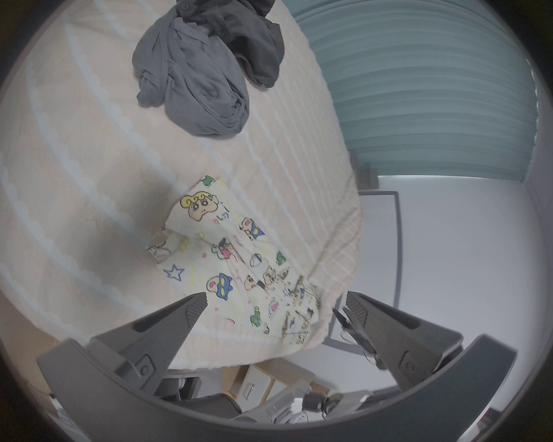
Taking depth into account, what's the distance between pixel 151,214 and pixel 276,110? About 37.5 centimeters
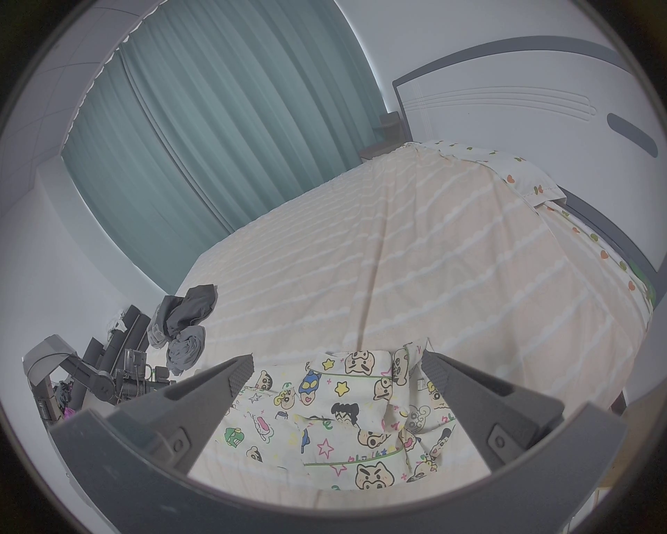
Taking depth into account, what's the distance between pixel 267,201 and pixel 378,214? About 133.3 centimeters
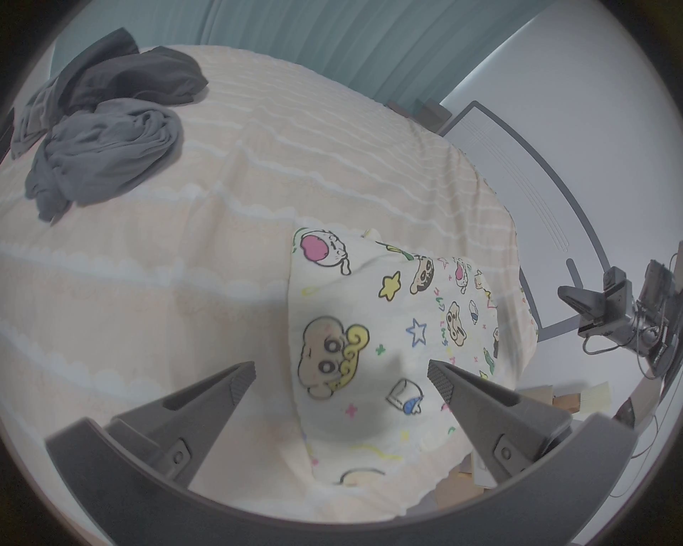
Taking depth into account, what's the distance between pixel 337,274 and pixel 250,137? About 22.9 centimeters
